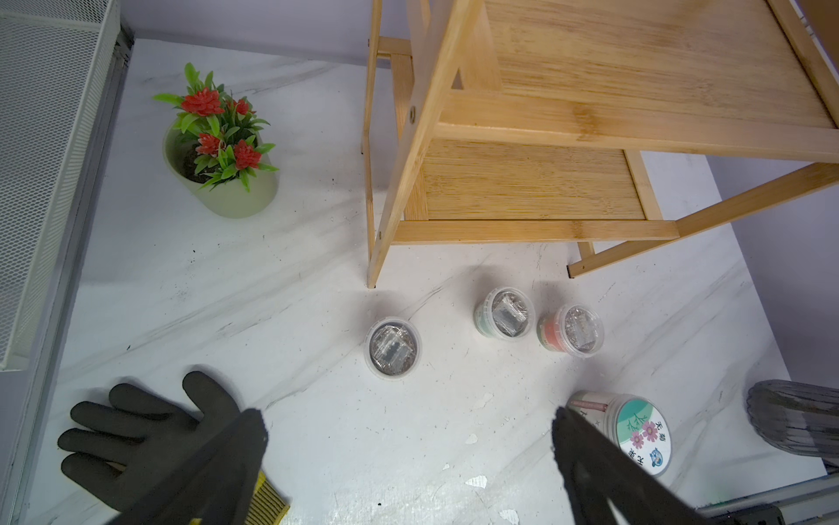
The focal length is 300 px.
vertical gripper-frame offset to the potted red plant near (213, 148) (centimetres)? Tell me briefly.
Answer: Go 4.5 cm up.
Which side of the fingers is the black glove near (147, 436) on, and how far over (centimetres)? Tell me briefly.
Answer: Estimate: 28.0 cm to the left.
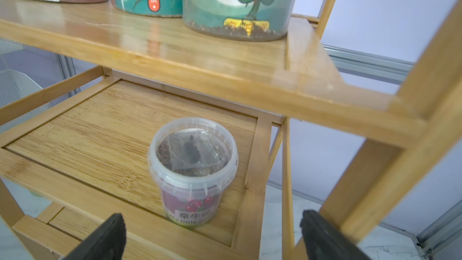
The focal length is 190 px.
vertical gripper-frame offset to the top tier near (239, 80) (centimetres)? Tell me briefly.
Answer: Go 6.8 cm up.
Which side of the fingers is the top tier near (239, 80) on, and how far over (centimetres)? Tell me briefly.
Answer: Estimate: 0.9 cm to the right.
